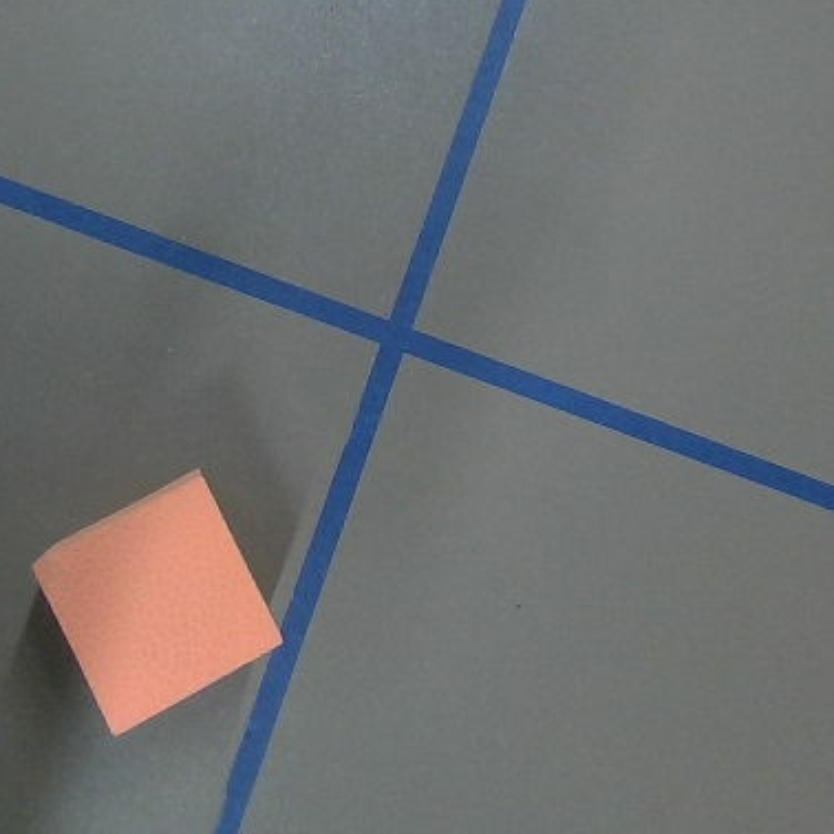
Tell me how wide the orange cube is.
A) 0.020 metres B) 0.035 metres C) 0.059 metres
C)
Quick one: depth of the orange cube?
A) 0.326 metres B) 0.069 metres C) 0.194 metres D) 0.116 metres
A)
